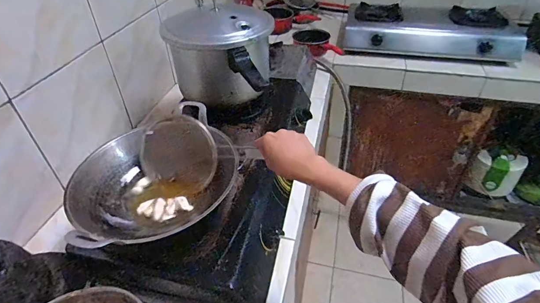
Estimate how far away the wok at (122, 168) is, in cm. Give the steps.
Edges: (66, 237), (234, 145)
True span ~ 36.4 cm
Span in pixels = sqrt((234 - 66)**2 + (237 - 145)**2) = 192 px
Focal length ~ 330 px
Distance = focal length * true span / span in pixels = 330 * 36.4 / 192 = 62.6 cm
